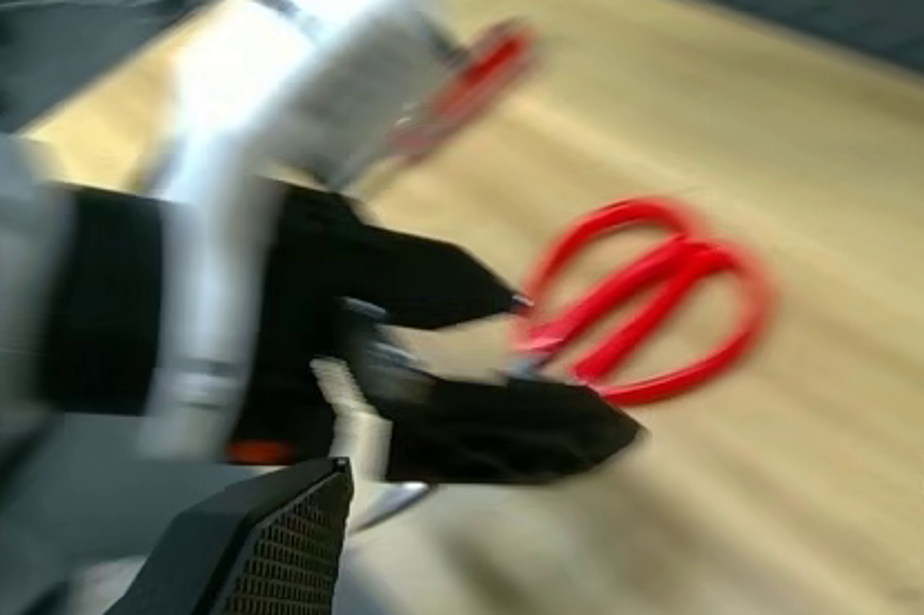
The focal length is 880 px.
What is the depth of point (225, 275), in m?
0.175
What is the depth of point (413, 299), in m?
0.261
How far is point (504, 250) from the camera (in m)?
0.352
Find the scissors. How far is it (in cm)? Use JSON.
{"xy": [689, 257], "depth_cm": 32.3}
